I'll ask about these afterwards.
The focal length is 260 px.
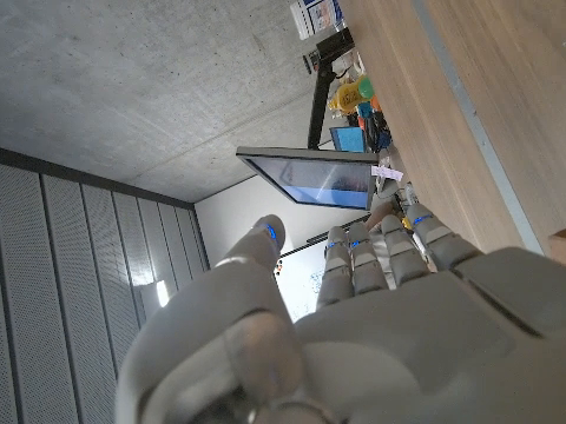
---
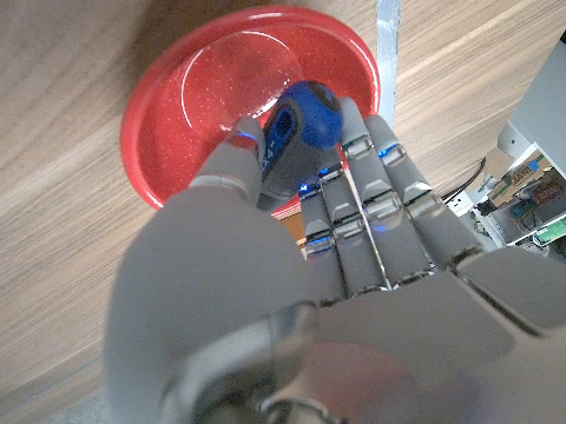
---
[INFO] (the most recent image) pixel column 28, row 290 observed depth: 1.0 feet
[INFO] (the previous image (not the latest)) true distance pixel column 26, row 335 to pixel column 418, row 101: 5.3 feet
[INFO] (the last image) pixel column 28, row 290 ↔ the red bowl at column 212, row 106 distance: 0.9 feet
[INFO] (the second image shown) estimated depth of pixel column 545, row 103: 3.9 feet
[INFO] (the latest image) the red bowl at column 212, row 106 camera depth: 0.6 feet
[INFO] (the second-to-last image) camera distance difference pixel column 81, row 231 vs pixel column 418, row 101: 4.1 feet
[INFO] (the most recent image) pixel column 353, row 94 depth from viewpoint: 0.6 feet
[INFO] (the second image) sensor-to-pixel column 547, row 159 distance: 3.8 feet
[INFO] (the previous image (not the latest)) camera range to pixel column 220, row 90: 4.8 feet
